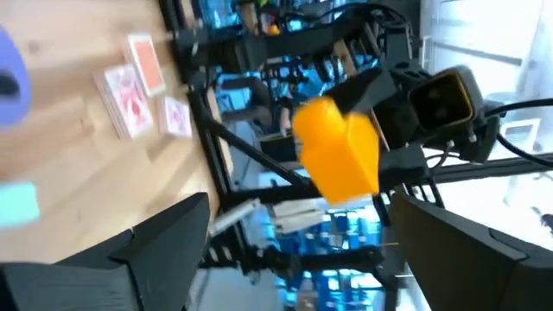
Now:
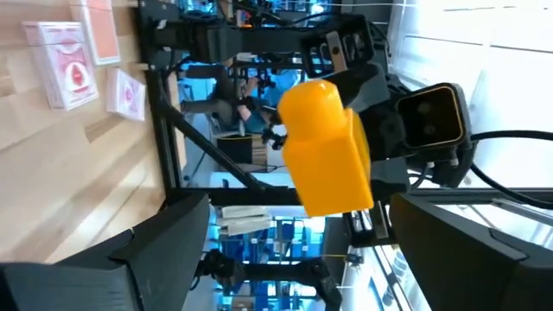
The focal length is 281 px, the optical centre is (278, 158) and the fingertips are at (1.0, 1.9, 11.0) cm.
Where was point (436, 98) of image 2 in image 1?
[444, 83]
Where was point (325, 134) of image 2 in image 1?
[328, 141]
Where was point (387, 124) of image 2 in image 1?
[400, 115]
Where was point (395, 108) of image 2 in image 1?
[407, 98]
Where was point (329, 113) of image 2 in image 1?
[330, 125]
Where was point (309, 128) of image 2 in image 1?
[316, 138]
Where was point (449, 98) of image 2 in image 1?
[455, 82]
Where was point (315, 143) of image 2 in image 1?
[323, 149]
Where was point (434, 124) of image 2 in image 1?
[445, 107]
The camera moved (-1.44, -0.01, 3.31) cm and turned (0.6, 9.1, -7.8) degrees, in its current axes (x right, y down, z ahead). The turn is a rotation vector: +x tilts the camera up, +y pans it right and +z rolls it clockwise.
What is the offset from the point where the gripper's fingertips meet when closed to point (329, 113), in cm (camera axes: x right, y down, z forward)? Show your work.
Match in image 1: (330, 125)
Lens distortion: small
With the camera's turn undone = (330, 125) rotated by (-0.6, -9.1, 7.8) degrees = (289, 133)
Shift in x = 289 - 329 = -40 px
Pixels from centre = 289 - 278 = 11 px
Depth = (focal length · move right - pixels from centre · move ahead) / shift = (281 · (-1.44) - 11 · 3.31) / (-40) = (-404.64 - 36.41) / (-40) = -441.05 / (-40) = 11.0 cm
Right of the camera = (x - centre x) · depth / focal length = (329 - 278) · 11.0 / 281 = 2.0 cm
Down from the camera = (y - centre y) · depth / focal length = (113 - 158) · 11.0 / 281 = -1.8 cm
Offset = (right, down, depth) - fingertips = (2.0, -1.8, 11.0) - (1.0, 1.9, 11.0) = (1.0, -3.7, 0.0) cm
Is that point where the fingertips would close? no
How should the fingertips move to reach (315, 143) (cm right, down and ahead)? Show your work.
Match in image 1: (323, 149)
Lens distortion: small
With the camera's turn undone = (323, 149) rotated by (-0.6, -9.1, 7.8) degrees = (279, 155)
Shift in x = 279 - 315 = -36 px
Pixels from centre = 279 - 278 = 1 px
Depth = (focal length · move right - pixels from centre · move ahead) / shift = (281 · (-1.44) - 1 · 3.31) / (-36) = (-404.64 - 3.31) / (-36) = -407.95 / (-36) = 11.3 cm
Right of the camera = (x - centre x) · depth / focal length = (315 - 278) · 11.3 / 281 = 1.5 cm
Down from the camera = (y - centre y) · depth / focal length = (143 - 158) · 11.3 / 281 = -0.6 cm
Offset = (right, down, depth) - fingertips = (1.5, -0.6, 11.3) - (1.0, 1.9, 11.0) = (0.5, -2.5, 0.3) cm
Is that point where the fingertips would close? no
